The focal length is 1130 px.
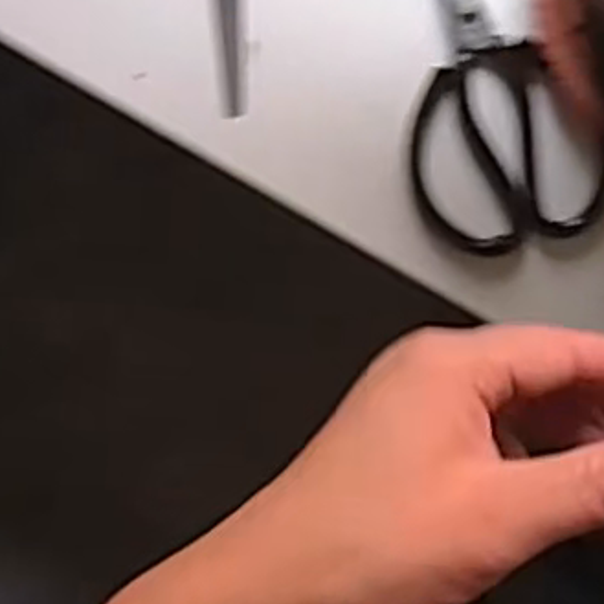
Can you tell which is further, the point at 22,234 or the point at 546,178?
the point at 22,234

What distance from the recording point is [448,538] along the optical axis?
0.29 m

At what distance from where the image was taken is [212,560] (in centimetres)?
30.2

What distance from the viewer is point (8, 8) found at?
583mm

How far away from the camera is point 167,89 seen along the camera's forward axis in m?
0.57

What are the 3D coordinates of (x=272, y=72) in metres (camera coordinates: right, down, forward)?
(-0.015, -0.117, 0.566)

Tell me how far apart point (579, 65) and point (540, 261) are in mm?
97

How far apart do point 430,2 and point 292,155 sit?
0.336ft

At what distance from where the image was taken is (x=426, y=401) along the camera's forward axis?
1.002 ft

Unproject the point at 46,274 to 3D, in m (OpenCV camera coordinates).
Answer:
(-0.374, -0.041, 1.666)

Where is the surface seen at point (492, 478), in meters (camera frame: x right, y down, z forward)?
(0.049, 0.045, 0.291)

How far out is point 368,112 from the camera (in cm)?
55.6

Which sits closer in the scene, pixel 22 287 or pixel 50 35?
pixel 50 35

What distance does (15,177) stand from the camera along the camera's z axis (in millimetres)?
1593

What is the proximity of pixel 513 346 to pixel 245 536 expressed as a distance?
0.295ft

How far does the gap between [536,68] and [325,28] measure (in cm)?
10.7

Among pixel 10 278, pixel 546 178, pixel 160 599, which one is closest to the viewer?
pixel 160 599

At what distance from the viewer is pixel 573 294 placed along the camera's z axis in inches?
21.52

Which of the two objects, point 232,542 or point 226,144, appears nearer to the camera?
point 232,542

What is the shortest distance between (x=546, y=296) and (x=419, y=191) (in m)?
0.08

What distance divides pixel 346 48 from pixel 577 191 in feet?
0.44

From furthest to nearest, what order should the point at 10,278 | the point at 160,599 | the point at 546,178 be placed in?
1. the point at 10,278
2. the point at 546,178
3. the point at 160,599

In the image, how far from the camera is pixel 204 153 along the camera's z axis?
57.1 centimetres
